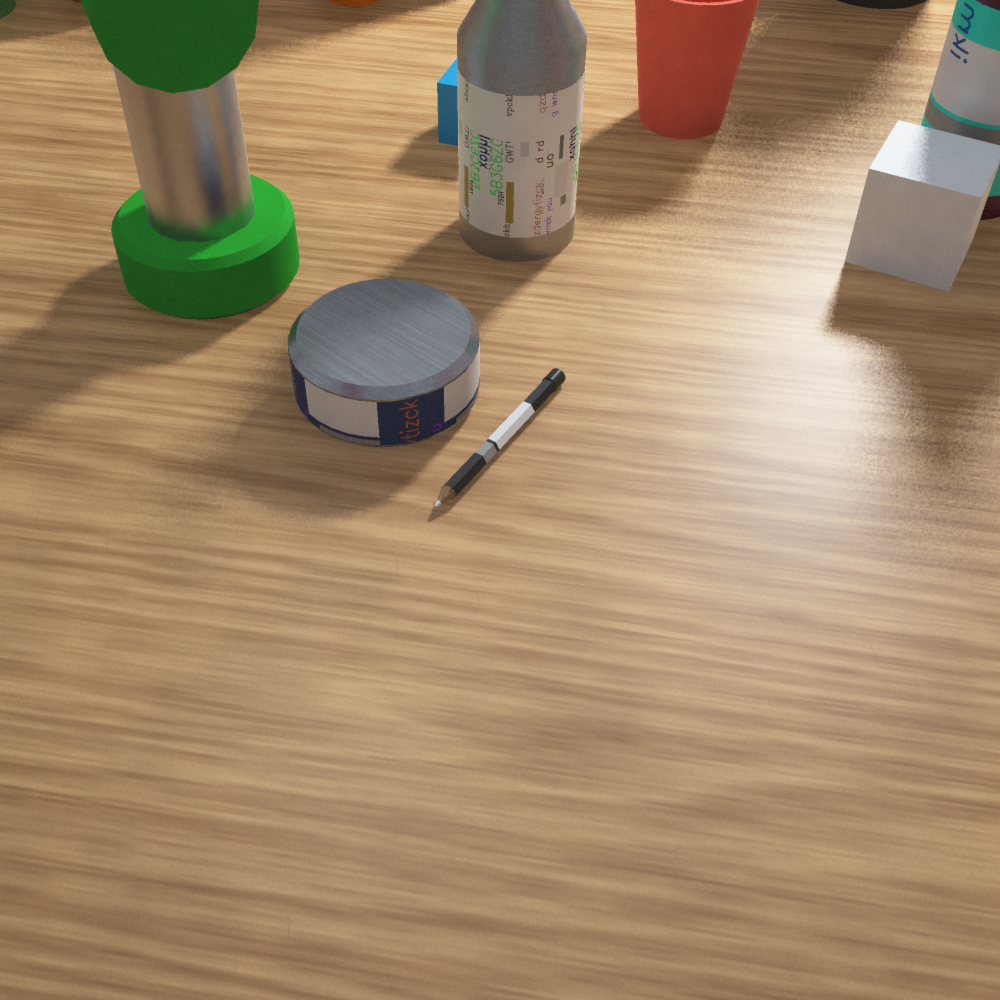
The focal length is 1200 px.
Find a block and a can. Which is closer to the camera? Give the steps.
Block: at (922, 204), depth ≈ 59.0 cm
Can: at (385, 362), depth ≈ 51.3 cm
Depths: 51.3 < 59.0
Closer: can
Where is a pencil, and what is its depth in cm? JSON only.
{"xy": [500, 436], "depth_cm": 52.2}
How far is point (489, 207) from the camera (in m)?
0.607
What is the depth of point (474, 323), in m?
0.537
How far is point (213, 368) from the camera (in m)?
0.563
